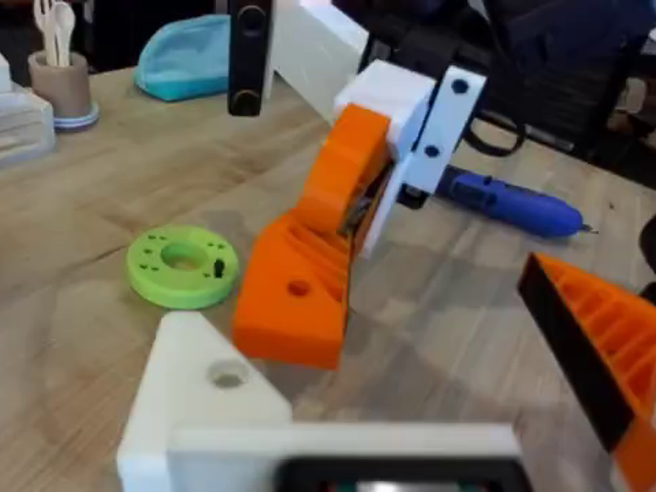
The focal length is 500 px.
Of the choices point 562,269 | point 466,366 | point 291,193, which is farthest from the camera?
point 291,193

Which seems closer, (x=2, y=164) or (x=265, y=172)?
(x=2, y=164)

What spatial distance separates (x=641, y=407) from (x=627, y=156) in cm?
191.1

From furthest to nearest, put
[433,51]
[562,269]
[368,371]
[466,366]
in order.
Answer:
[466,366] > [368,371] > [433,51] > [562,269]

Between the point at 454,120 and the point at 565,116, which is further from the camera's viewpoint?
the point at 565,116

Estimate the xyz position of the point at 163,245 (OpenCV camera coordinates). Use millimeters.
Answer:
(-135, -1, 399)

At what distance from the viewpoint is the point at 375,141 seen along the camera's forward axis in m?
0.20

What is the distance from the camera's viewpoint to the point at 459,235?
57.5 centimetres

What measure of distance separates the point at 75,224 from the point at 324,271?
322 millimetres

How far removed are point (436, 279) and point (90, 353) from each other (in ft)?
1.04

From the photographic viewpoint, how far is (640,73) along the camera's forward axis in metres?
1.75

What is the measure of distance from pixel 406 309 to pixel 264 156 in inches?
10.87

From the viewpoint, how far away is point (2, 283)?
0.35 metres

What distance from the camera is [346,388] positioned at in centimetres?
35.7

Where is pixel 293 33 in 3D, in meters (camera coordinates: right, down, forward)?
(-0.022, -0.134, 0.314)

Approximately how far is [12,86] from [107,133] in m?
0.11

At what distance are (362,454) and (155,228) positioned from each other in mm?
366

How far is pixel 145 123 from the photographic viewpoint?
60.1 centimetres

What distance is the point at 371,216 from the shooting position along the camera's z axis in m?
0.25

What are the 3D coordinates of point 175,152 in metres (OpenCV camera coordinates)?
(-0.176, -0.108, 0.564)

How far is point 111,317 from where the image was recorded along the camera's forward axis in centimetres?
34.9

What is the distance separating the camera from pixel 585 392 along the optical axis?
0.451ft

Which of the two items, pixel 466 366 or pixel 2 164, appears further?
pixel 2 164
